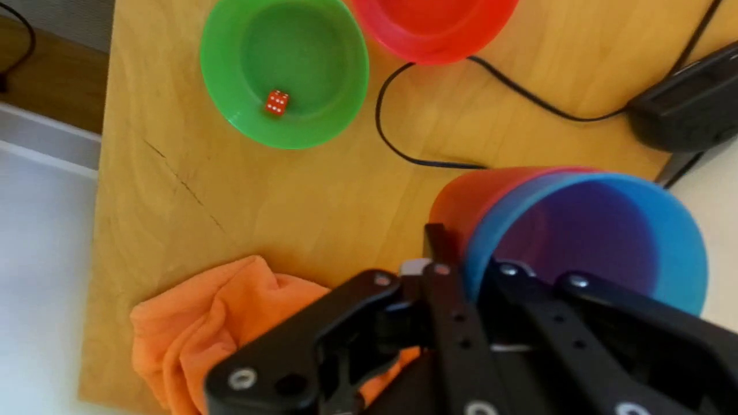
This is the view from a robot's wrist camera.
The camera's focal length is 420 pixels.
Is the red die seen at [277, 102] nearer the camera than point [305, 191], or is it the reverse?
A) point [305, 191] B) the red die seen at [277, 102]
B)
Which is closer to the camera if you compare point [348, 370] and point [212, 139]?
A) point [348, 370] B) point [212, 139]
A)
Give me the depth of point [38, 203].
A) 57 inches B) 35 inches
B)
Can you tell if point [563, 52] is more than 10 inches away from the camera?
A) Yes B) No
A)
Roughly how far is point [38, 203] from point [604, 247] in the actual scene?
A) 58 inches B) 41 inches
B)
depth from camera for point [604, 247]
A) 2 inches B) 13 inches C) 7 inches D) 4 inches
C)
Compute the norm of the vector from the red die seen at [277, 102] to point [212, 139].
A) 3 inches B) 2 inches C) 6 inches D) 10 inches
A)
